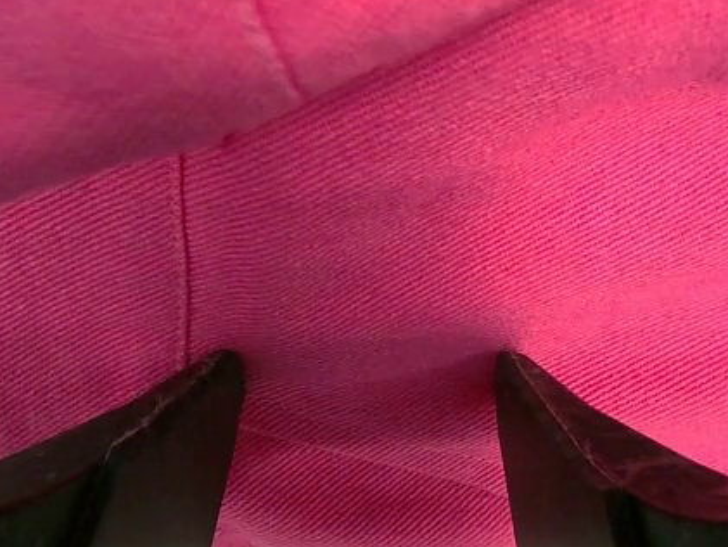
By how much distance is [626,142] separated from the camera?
0.128m

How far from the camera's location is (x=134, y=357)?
0.145 meters

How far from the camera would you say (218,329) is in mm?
143

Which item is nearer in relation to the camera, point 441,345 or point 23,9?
point 23,9

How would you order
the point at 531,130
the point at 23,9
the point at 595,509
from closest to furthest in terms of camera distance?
1. the point at 595,509
2. the point at 23,9
3. the point at 531,130

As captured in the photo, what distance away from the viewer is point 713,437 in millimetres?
155

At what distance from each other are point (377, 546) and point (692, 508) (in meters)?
0.108

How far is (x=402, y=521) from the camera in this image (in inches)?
6.24

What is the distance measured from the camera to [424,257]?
13.3 cm

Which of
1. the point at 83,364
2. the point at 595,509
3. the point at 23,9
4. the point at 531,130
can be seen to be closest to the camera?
the point at 595,509

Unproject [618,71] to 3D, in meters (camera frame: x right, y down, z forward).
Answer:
(0.044, -0.035, 0.117)

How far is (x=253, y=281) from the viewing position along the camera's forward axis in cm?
13.7

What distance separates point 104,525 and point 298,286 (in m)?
0.063

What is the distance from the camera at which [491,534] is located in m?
0.159

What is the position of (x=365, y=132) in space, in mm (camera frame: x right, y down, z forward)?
(0, -25, 120)

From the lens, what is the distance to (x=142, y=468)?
95 mm

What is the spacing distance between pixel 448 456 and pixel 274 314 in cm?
5.4

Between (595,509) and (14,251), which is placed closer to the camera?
(595,509)

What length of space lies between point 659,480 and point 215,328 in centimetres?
9.4

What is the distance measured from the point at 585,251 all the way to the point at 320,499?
8.2 cm

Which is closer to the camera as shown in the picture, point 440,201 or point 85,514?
point 85,514

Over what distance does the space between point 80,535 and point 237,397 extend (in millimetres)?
72

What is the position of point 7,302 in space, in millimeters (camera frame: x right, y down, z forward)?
(-71, 6, 137)
